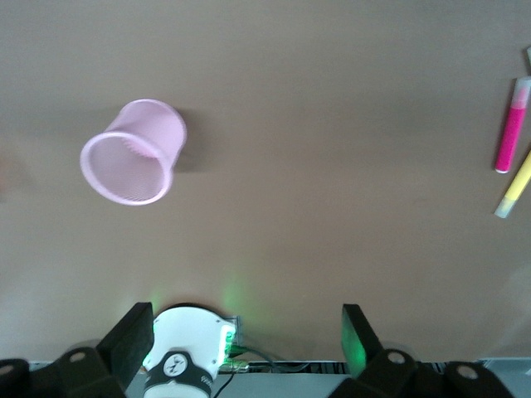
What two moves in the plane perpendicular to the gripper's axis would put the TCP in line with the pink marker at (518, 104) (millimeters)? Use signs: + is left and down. -313, -161
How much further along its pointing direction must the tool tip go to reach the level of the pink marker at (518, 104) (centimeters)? 23.7
